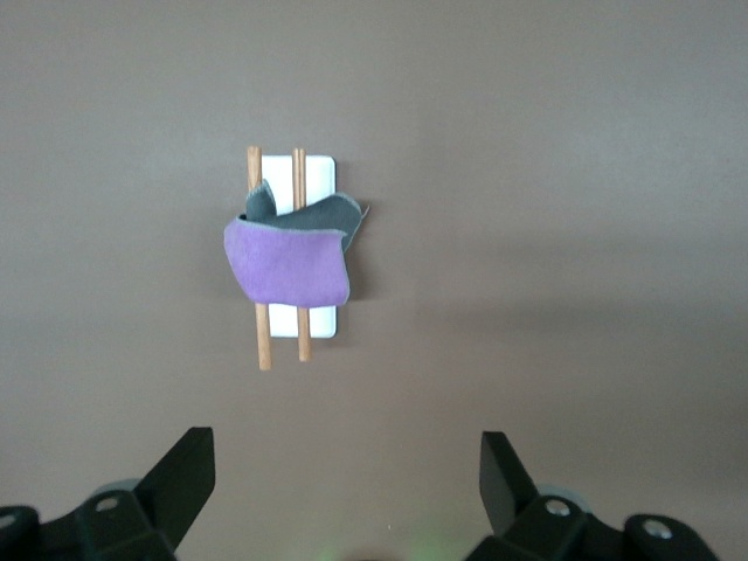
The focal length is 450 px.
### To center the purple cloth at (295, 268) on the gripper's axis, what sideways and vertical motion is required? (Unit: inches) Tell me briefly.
Move the gripper 3.1 inches left and 2.1 inches up.

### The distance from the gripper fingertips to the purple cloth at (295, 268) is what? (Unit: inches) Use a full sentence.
From the fingertips, the distance to the purple cloth comes to 13.5 inches.

